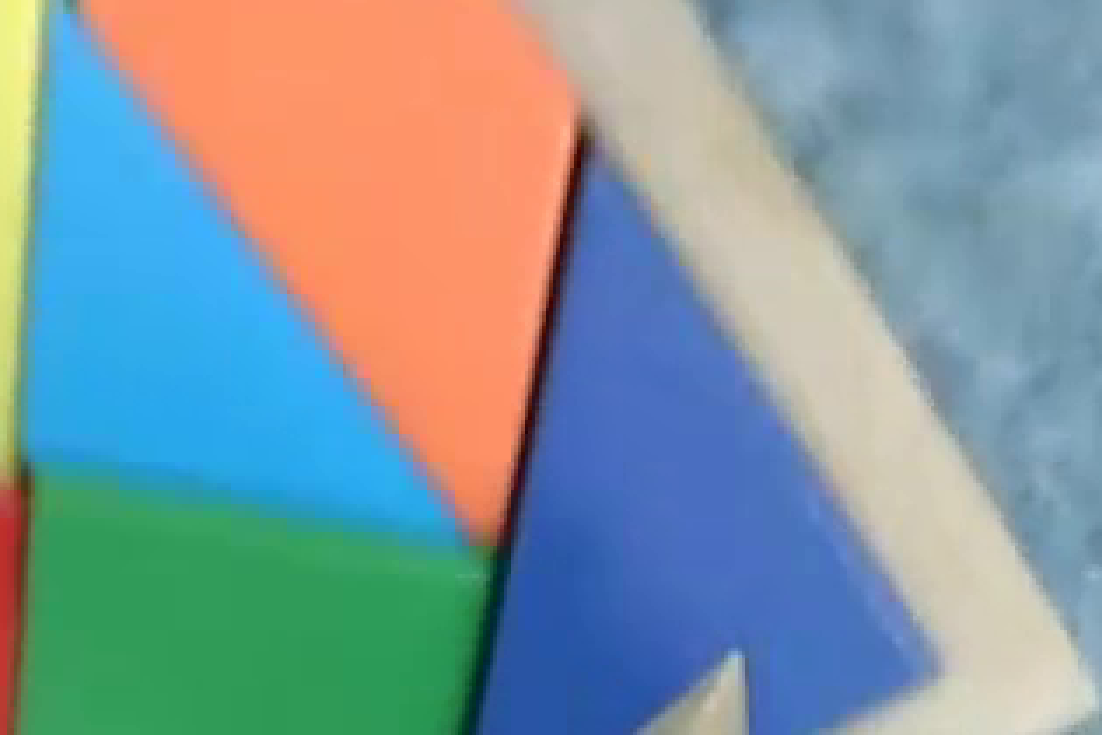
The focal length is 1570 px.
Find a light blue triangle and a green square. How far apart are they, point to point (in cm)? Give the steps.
Light blue triangle: at (176, 365), depth ≈ 11.6 cm
Green square: at (246, 680), depth ≈ 12.5 cm
Difference across the image ≈ 2.4 cm
Depth difference = 12.5 − 11.6 = 0.9 cm
Total distance = √(difference across the image² + depth difference²) = √(2.4² + 0.9²) = 2.6 cm
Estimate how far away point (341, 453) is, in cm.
11.8
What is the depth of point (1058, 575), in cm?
12.9
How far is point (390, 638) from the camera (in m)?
0.124
